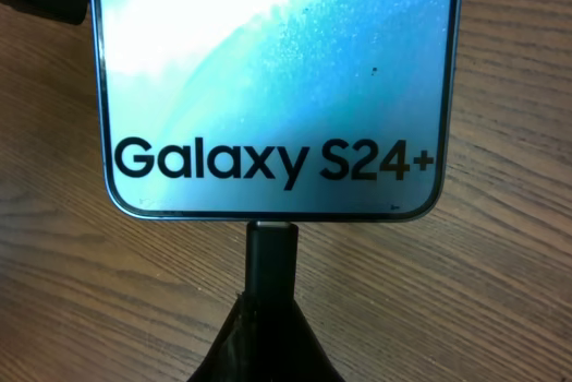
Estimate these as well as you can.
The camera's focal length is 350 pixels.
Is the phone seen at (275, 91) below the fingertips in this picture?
Nope
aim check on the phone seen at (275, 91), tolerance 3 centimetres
Nope
